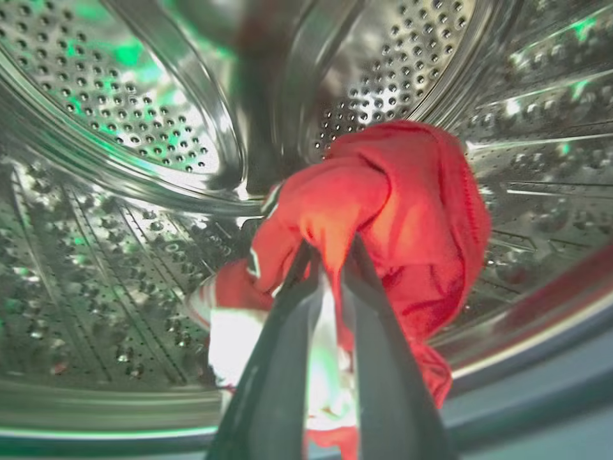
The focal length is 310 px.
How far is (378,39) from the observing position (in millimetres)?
319

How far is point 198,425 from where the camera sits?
0.194 m

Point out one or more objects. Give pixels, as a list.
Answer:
- red garment (392, 210)

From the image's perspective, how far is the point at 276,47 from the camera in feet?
1.016

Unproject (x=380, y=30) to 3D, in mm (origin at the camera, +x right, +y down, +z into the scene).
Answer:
(76, -207, 314)

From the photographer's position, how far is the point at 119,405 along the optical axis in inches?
7.36

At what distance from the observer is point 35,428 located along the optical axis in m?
0.158

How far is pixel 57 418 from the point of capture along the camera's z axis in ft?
0.545

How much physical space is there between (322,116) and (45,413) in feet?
1.083

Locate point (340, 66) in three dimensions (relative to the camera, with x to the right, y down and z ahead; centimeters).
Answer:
(3.6, -17.8, 33.6)

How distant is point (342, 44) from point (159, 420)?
35.2cm

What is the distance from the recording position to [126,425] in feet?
0.597

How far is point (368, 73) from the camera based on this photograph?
1.110 ft

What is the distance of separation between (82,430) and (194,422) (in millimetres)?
56
